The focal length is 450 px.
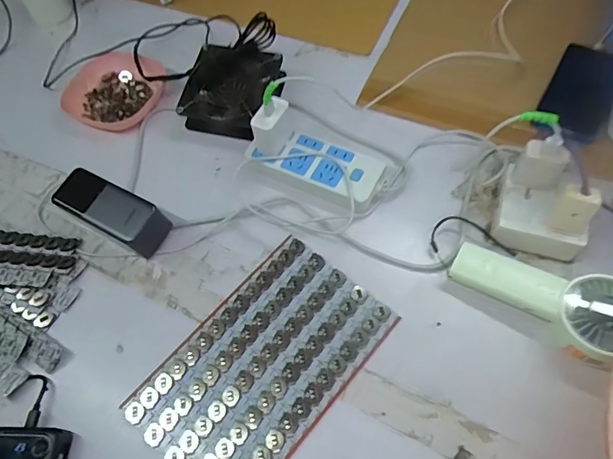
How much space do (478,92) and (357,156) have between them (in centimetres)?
20.3

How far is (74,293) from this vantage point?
50.5 cm

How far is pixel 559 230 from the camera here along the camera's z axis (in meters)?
0.458

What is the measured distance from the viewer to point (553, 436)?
1.317 ft

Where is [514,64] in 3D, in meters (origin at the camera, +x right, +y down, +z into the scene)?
(0.294, -0.234, 0.632)

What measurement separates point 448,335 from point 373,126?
297 mm

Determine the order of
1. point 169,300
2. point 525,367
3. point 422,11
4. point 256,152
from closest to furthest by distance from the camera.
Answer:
1. point 525,367
2. point 169,300
3. point 256,152
4. point 422,11

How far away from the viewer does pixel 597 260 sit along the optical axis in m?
0.492

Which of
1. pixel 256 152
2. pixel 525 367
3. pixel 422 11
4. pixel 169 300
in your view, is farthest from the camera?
pixel 422 11

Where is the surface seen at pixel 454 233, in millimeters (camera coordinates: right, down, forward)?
(169, 5, 511)

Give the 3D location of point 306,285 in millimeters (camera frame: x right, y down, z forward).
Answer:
(0, 62, 495)

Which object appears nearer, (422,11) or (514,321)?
(514,321)

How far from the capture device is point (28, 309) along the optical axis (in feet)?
1.608

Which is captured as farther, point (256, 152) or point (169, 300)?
point (256, 152)

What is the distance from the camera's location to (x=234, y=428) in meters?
0.423

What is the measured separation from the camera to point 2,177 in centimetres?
61.6

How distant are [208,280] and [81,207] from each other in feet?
0.610

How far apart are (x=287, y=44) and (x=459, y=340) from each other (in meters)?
0.495

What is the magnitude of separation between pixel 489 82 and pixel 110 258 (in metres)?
0.545

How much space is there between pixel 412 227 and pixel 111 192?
13.69 inches

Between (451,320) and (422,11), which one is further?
(422,11)

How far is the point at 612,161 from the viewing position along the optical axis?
0.541 meters

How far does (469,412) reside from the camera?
1.378 ft
